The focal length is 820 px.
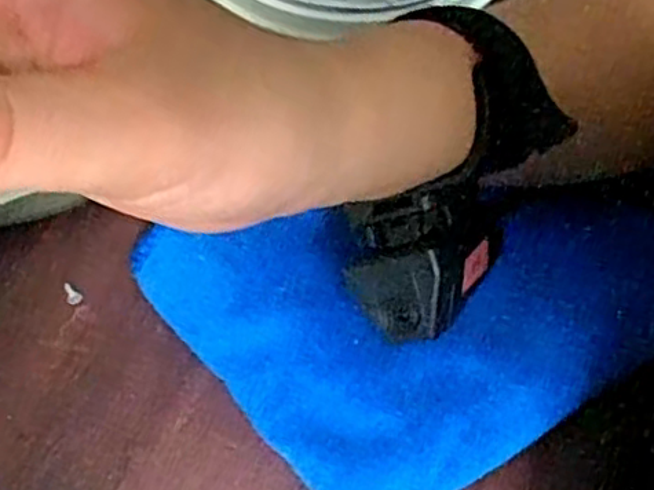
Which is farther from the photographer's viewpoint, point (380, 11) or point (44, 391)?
point (380, 11)

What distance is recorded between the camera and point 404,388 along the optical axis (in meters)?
0.31

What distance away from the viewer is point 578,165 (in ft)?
1.13

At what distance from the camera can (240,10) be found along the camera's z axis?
43.1 cm

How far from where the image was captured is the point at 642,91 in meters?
0.33

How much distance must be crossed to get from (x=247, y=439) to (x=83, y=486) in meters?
0.07

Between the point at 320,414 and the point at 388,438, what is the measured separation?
2.7 cm

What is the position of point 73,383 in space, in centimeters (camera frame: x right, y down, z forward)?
(-10.4, 5.7, 33.3)

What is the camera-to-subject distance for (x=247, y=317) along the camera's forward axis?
323mm

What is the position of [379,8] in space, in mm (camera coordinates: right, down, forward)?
(26, -120, 426)

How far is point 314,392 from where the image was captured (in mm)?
311

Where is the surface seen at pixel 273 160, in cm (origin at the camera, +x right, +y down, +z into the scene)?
(-1.1, -1.8, 17.4)

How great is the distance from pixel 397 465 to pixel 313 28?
0.757 ft

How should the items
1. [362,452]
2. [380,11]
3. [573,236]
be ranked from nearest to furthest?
[362,452] → [573,236] → [380,11]

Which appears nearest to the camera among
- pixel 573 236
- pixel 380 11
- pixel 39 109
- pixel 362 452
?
pixel 39 109

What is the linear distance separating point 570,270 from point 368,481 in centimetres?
11.9

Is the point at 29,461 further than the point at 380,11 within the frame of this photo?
No

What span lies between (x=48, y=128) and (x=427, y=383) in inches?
8.17

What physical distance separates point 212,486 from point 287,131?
190mm

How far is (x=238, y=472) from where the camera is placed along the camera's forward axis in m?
0.32

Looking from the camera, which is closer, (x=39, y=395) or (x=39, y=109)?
(x=39, y=109)

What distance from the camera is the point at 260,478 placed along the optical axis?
12.61 inches

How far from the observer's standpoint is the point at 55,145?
0.448 feet
